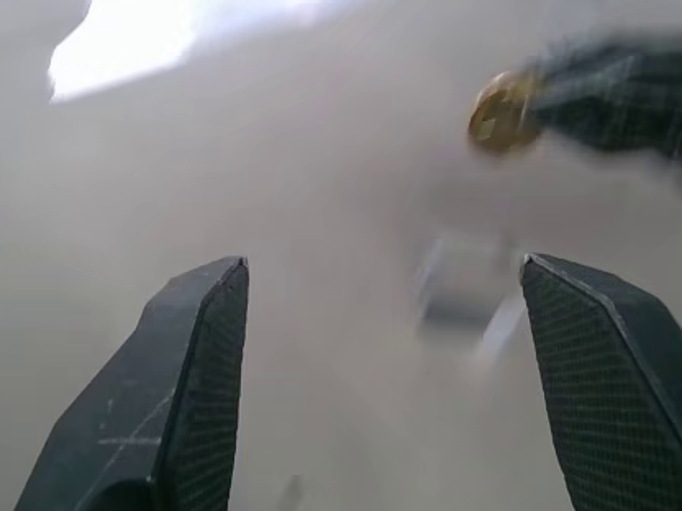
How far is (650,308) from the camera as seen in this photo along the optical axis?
0.244 ft

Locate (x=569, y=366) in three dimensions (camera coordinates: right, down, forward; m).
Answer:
(0.030, 0.015, 0.086)

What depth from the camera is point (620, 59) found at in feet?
0.619

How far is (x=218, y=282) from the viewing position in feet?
0.273

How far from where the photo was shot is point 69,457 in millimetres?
60

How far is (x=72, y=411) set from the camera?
0.065 metres

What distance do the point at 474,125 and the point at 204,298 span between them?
0.505 ft

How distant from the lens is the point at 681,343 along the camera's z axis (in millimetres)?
70

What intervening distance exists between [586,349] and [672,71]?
0.135 meters

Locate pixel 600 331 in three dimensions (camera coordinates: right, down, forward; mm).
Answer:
(30, 9, 76)

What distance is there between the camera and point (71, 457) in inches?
2.38

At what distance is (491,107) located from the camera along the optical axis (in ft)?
0.667

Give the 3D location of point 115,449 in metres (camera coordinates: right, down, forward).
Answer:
(-0.021, 0.018, 0.060)

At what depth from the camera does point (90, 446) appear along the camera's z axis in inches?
2.41

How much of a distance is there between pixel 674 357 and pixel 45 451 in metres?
0.064
